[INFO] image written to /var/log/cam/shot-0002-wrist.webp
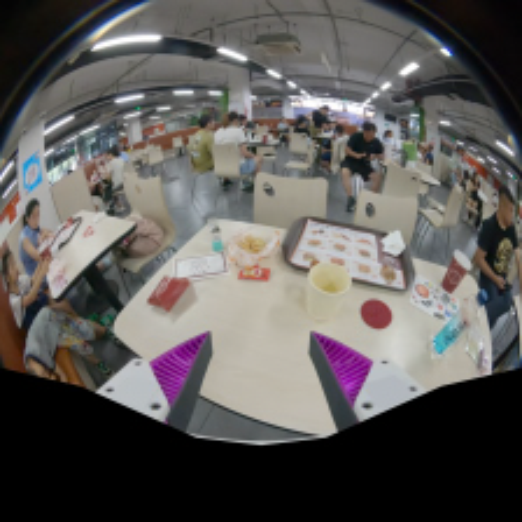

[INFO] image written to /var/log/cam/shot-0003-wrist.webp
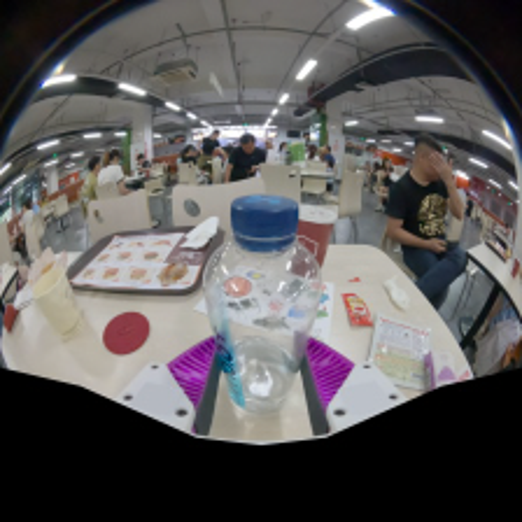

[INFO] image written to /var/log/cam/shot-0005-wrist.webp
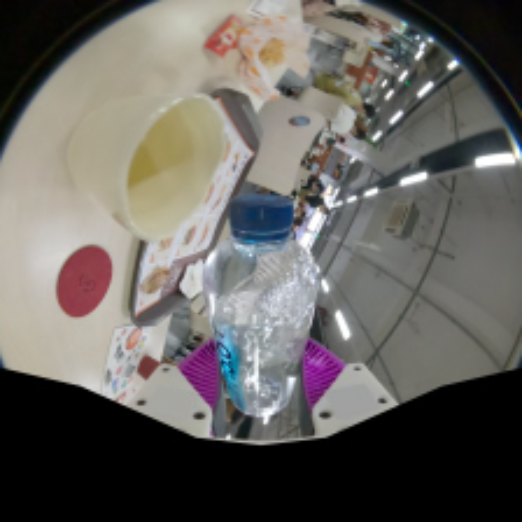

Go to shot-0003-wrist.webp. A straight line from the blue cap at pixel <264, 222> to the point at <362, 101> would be 6.991 metres long.
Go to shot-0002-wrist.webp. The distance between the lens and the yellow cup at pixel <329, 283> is 0.456 metres.
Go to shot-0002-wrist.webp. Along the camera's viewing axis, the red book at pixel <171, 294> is 0.478 metres out.
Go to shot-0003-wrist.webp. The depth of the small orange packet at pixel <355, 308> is 0.310 metres.
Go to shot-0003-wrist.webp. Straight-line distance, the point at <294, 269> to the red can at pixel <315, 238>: 0.276 metres.
